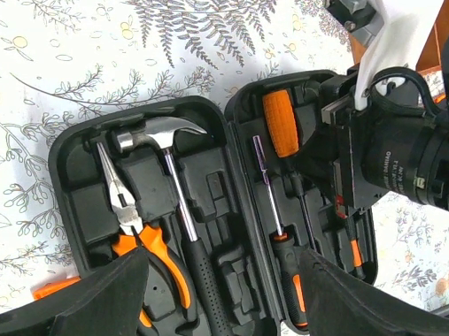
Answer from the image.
Prompt: If a robot correctly reported which side of the screwdriver @ [282, 240] the pliers @ [123, 202] is on, what did it report, right or left?
Response: Left

Prompt: If this photo were printed on clear film and viewed from the back, would the screwdriver @ [282, 240] be on the left or right of the pliers @ [123, 202]?
Response: Left

